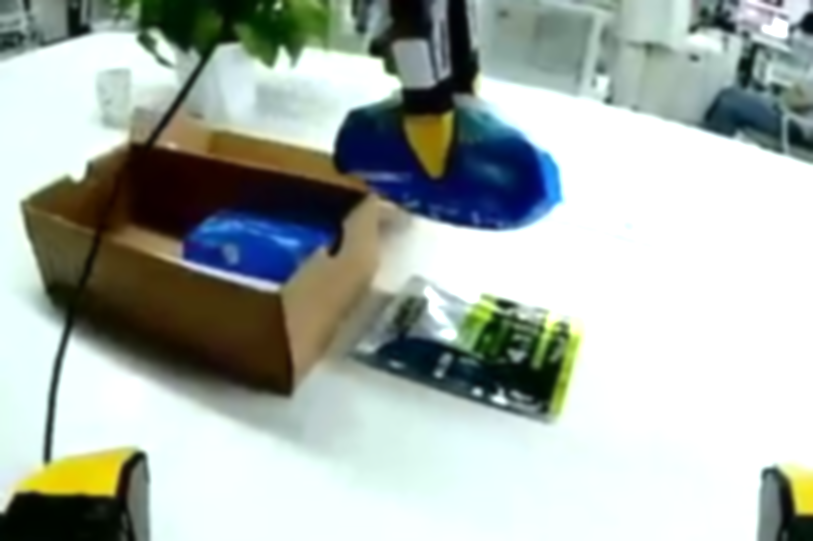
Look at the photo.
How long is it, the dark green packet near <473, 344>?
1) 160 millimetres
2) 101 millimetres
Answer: 1
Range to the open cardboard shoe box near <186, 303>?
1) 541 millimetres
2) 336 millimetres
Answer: 2
